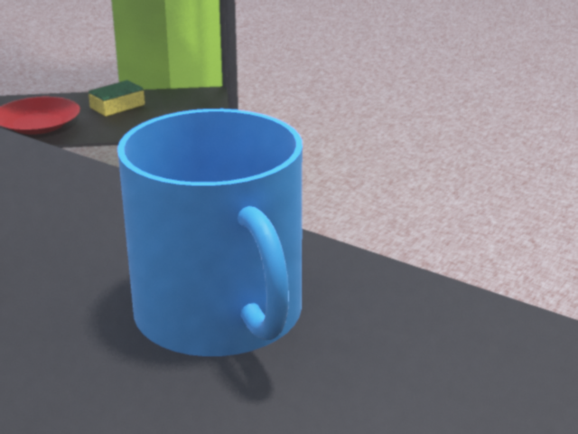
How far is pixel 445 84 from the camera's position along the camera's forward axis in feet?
8.73

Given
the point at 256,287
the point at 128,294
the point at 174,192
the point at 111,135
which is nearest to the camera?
the point at 174,192

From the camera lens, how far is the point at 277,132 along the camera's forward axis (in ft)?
1.59

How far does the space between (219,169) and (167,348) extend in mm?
102

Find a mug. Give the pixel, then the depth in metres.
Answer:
[213,229], 0.431 metres

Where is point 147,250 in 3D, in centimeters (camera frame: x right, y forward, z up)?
(-6.7, 44.9, -1.6)

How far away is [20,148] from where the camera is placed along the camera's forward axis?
68.0cm

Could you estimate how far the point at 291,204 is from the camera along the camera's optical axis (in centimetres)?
45.1

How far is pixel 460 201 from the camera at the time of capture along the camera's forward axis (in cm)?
204.4

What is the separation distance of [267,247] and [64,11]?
3.07m

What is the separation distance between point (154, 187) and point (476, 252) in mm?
1492

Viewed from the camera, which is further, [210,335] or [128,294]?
[128,294]

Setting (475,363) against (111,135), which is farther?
(111,135)

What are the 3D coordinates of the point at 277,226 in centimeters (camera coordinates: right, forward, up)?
(-0.5, 44.6, -0.4)

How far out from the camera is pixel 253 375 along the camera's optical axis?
452mm

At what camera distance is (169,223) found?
433 millimetres

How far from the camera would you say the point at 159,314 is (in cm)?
46.3

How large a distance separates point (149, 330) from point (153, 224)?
6.5cm
